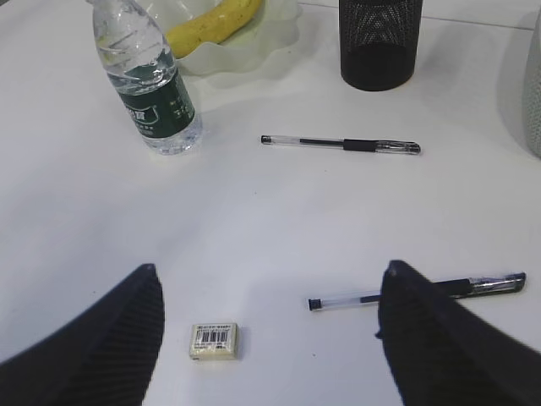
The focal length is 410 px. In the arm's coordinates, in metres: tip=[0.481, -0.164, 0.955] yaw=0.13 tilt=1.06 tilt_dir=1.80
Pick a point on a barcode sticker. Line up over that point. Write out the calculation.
Barcode sticker: at (213, 341)
Where the gripper would land: (314, 392)
Error right in the image ≈ -0.066 m
Error up in the image ≈ 0.033 m
Image right, in the arm's axes = (cos(yaw), sin(yaw)) = (cos(0.13), sin(0.13)) = (0.992, 0.130)
Image up, in the arm's axes = (-sin(yaw), cos(yaw)) = (-0.130, 0.992)
Move = error right * image right + error up * image up = -0.066 * (0.992, 0.130) + 0.033 * (-0.130, 0.992) = (-0.070, 0.024) m
New position = tip + move = (0.481, -0.164) + (-0.070, 0.024) = (0.411, -0.140) m
Distance to move = sqrt((-0.070)^2 + 0.024^2) = 0.074 m
Lined up before moving (within 0.02 m)? 0.074 >= 0.02, so no
